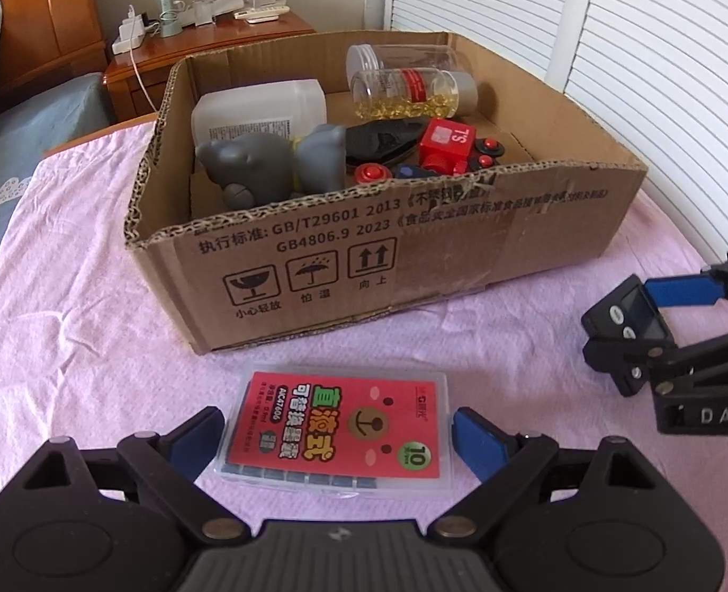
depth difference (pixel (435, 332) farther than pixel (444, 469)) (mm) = 60
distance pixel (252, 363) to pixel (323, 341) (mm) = 35
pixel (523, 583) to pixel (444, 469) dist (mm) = 90
